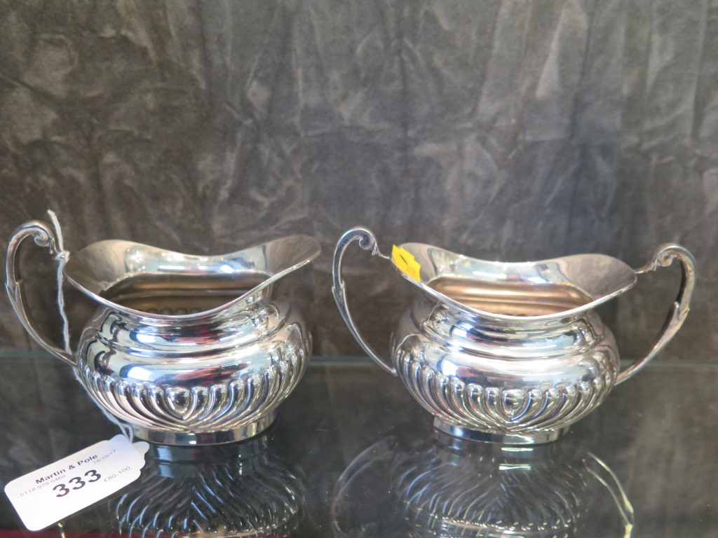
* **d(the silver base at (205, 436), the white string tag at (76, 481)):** 2.4 in
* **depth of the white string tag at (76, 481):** 14.7 in
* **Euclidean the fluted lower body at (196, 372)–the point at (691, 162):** 10.6 in
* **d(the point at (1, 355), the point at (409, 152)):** 10.1 in
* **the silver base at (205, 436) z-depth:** 15.4 in
